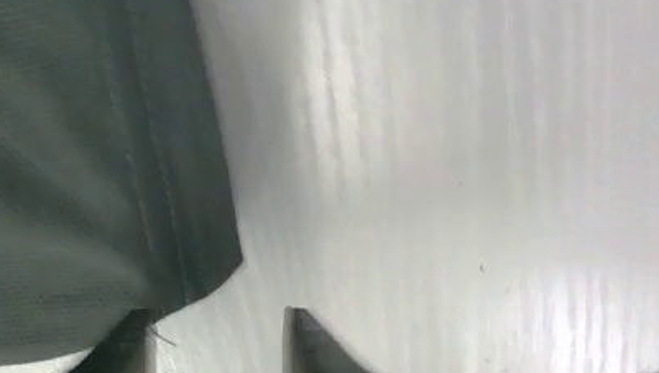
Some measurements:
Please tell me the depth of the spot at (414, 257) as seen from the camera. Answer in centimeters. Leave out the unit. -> 18.2
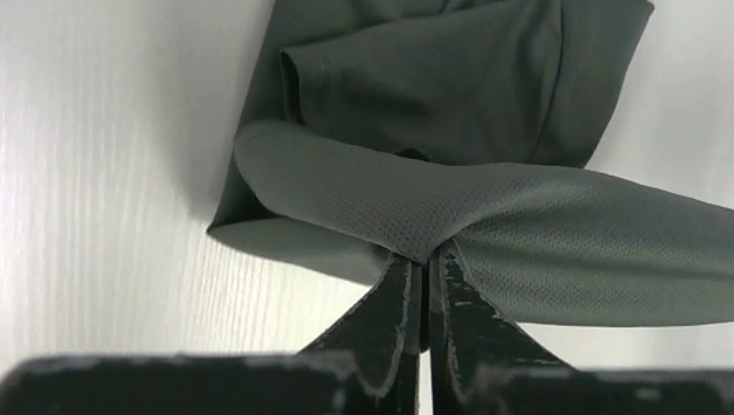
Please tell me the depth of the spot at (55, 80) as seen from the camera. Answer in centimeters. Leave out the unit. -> 23.4
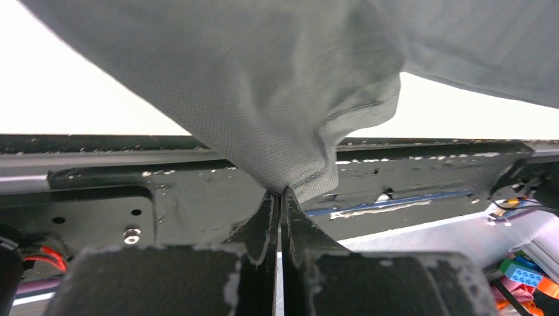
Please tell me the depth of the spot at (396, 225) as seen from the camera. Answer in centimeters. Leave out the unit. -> 34.5
